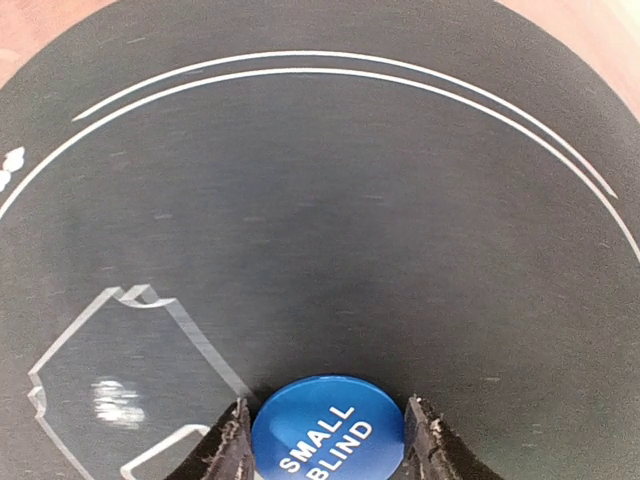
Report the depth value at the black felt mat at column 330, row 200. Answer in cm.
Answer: 9.5 cm.
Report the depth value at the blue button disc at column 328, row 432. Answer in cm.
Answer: 8.9 cm.
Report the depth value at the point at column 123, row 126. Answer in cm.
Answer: 9.2 cm.
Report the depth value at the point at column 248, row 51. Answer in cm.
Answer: 9.4 cm.
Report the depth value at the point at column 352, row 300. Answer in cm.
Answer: 9.5 cm.
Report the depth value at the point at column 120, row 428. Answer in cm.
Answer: 9.0 cm.
